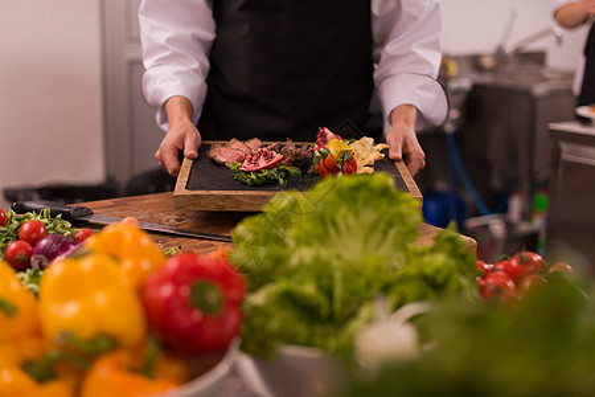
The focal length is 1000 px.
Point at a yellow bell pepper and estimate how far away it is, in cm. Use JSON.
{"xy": [89, 305], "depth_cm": 83.4}
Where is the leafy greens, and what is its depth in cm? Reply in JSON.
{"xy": [340, 264], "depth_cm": 91.0}
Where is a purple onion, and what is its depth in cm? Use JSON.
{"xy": [50, 249], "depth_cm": 114.5}
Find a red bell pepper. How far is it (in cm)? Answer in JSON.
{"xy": [195, 303], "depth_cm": 84.3}
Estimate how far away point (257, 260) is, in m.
0.985
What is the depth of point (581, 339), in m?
0.752
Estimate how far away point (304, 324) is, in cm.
89.5
